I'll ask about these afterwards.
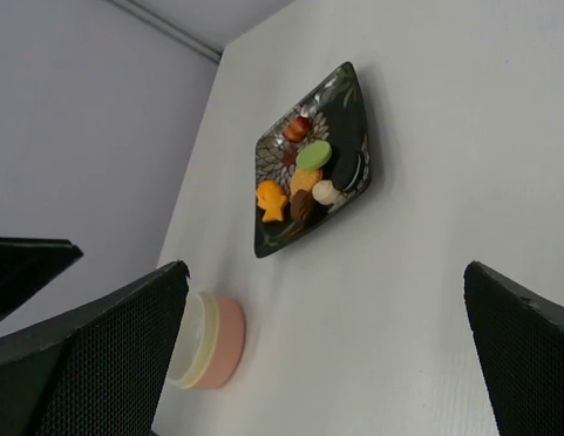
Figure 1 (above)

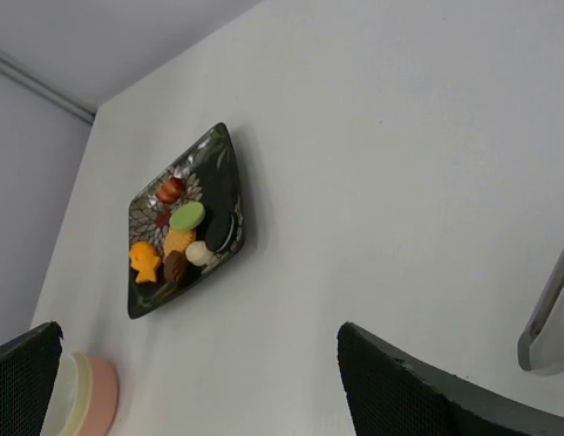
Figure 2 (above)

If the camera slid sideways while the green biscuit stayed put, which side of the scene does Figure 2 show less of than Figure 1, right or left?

left

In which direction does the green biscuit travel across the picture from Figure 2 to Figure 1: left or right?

right

